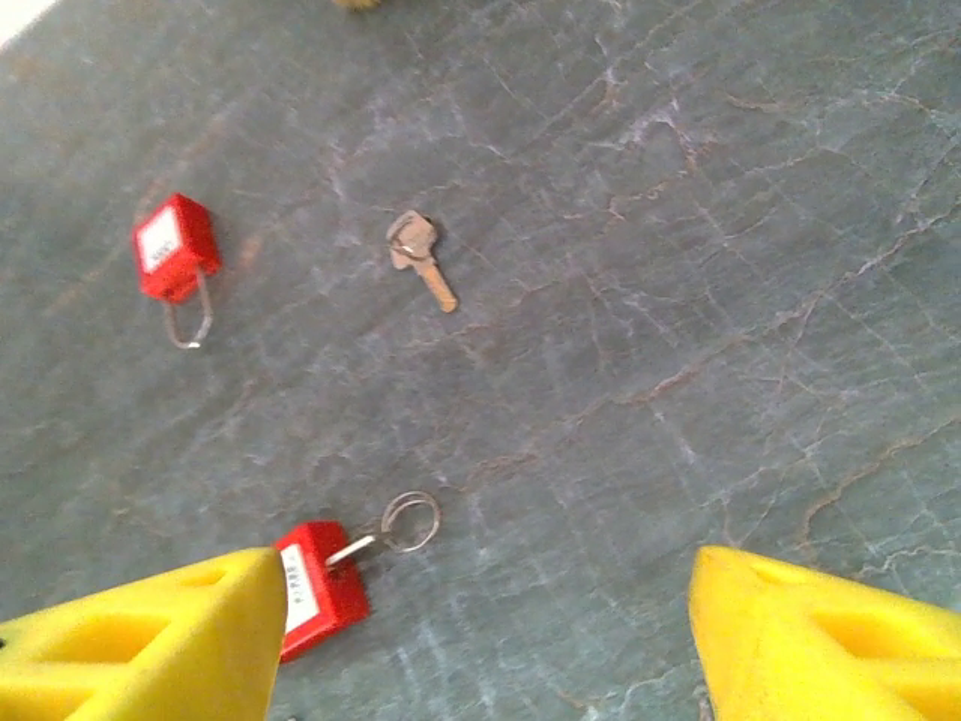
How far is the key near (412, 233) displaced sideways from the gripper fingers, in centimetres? 3.2 cm to the left
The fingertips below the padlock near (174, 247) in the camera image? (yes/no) yes
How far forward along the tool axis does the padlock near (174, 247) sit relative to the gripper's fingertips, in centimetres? 22.6 cm
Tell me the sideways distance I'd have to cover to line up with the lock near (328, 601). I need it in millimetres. 56 mm to the left
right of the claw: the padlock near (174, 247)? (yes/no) no
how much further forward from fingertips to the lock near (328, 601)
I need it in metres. 0.079 m
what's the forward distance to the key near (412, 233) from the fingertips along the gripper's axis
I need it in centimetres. 18.1 cm
